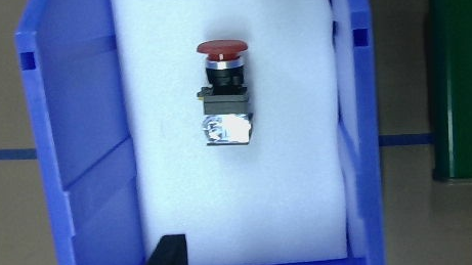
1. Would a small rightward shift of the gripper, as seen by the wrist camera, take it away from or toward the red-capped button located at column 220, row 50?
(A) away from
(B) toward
A
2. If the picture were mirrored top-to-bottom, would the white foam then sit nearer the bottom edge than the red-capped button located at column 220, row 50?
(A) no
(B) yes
A
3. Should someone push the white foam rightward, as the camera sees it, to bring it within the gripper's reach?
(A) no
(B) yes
B
